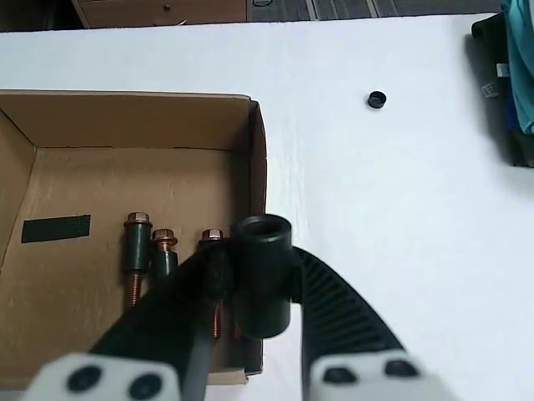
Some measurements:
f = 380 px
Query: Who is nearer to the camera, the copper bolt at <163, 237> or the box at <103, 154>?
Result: copper bolt
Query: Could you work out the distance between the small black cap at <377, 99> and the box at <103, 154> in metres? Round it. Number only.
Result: 0.24
